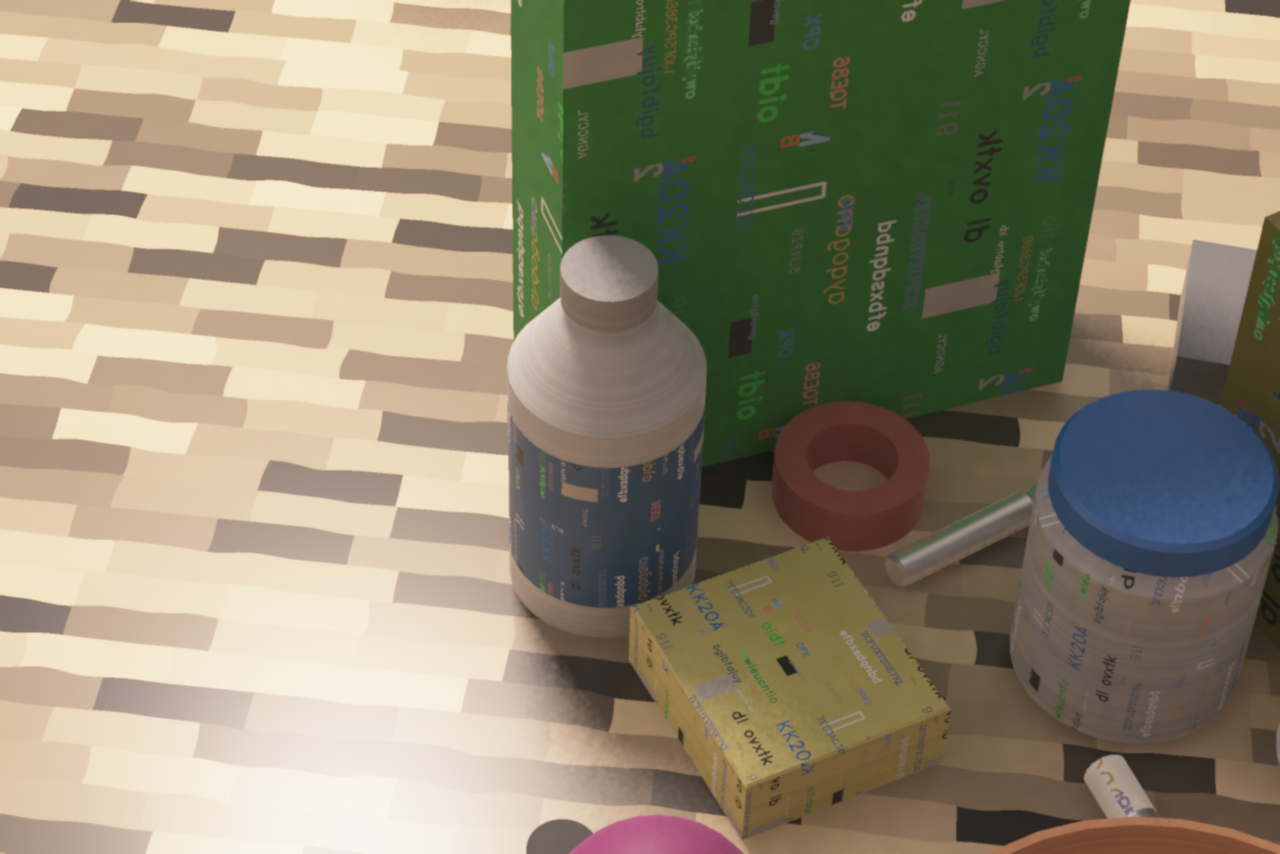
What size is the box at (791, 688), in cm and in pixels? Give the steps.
Physical size ≈ 8.5 cm
Edges: (743, 567), (836, 802)
Size in pixels = √((836 − 743)² + (802 − 567)²) = 253 px
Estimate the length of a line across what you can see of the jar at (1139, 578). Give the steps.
Physical size ≈ 11.4 cm
Edges: (1100, 738), (1186, 394)
Size in pixels = √((1186 − 1100)² + (738 − 394)²) = 355 px
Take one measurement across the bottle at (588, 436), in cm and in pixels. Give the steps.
Physical size ≈ 6.2 cm
Edges: (508, 436), (702, 436)
Size in pixels = 702 − 508 = 194 px
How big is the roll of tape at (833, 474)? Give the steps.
Physical size ≈ 5.3 cm
Edges: (773, 466), (926, 487)
Size in pixels = √((926 − 773)² + (487 − 466)²) = 154 px
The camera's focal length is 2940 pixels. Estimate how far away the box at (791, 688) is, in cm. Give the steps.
Depth = focal length × physical size ÷ size in pixels = 2940 × 8.5 ÷ 253 = 98.8 cm
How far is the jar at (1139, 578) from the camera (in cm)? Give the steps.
Depth = focal length × physical size ÷ size in pixels = 2940 × 11.4 ÷ 355 = 94.4 cm
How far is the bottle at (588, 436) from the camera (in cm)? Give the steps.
Depth = focal length × physical size ÷ size in pixels = 2940 × 6.2 ÷ 194 = 94.0 cm
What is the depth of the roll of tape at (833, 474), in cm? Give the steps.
Depth = focal length × physical size ÷ size in pixels = 2940 × 5.3 ÷ 154 = 101.2 cm
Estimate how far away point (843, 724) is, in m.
0.919
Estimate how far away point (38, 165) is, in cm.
113.7
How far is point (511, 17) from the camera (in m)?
0.931
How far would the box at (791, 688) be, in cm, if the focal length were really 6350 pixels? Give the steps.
Depth = focal length × physical size ÷ size in pixels = 6350 × 8.5 ÷ 253 = 213.3 cm
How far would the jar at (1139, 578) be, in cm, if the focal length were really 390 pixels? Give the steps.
Depth = focal length × physical size ÷ size in pixels = 390 × 11.4 ÷ 355 = 12.5 cm
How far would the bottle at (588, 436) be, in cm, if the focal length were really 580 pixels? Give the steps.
Depth = focal length × physical size ÷ size in pixels = 580 × 6.2 ÷ 194 = 18.5 cm
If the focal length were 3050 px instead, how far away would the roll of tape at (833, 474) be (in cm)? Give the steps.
Depth = focal length × physical size ÷ size in pixels = 3050 × 5.3 ÷ 154 = 105.0 cm
